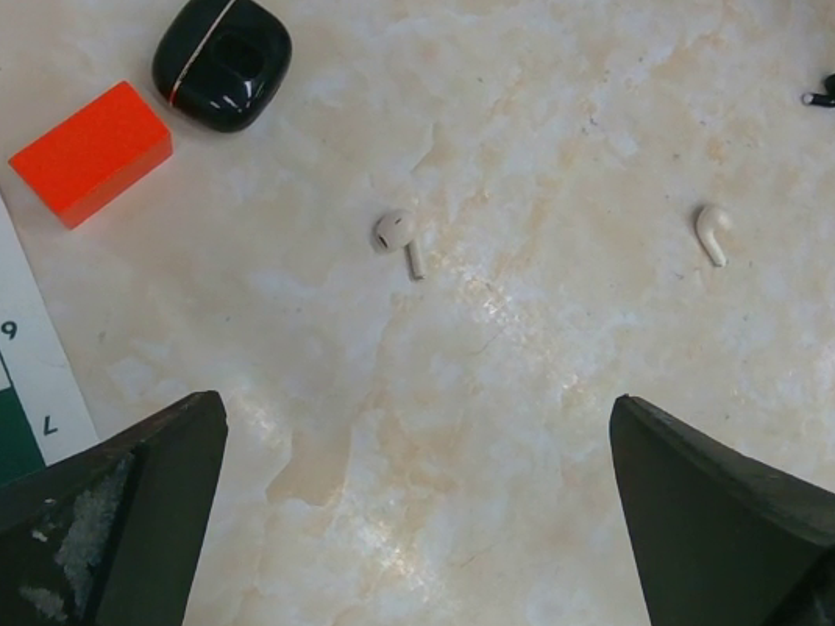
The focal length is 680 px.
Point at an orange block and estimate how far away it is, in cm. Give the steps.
Pixel: (110, 144)
Edges: (39, 195), (151, 111)
Apparent span = sqrt((151 - 39)^2 + (195 - 111)^2) = 140 px
Actual span ≈ 4.8 cm
Depth = focal length * actual span / apparent span = 680 * 4.8 / 140 = 23.3 cm
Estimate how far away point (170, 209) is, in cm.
26.8
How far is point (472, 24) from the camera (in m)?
0.31
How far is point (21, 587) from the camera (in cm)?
7.6
